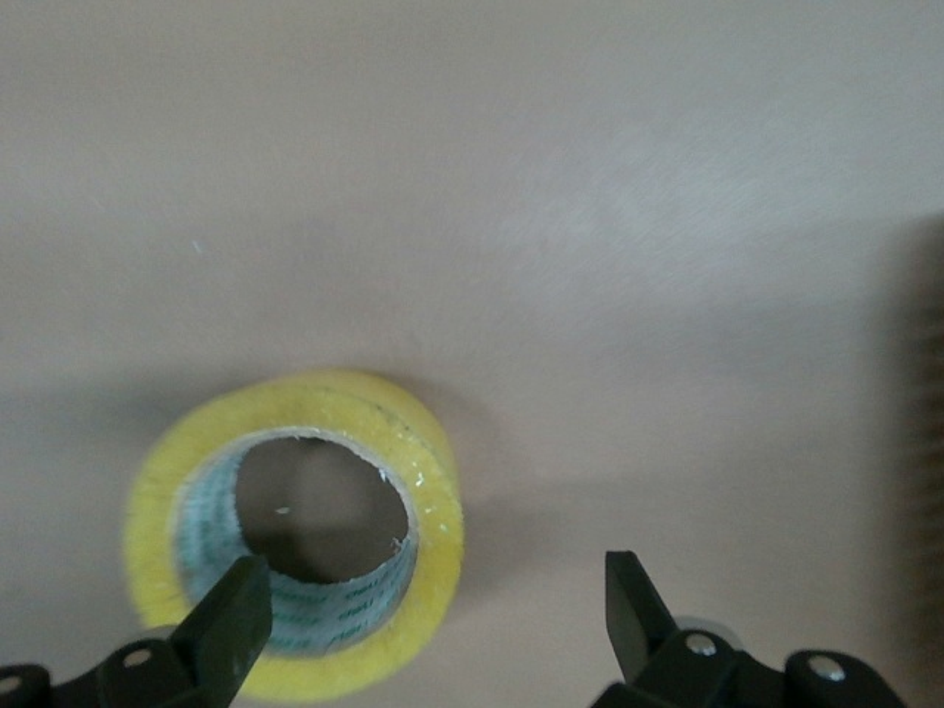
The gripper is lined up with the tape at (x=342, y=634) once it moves 3.5 centimetres to the left and 4.2 centimetres down.
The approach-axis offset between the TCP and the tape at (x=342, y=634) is 3.1 centimetres.
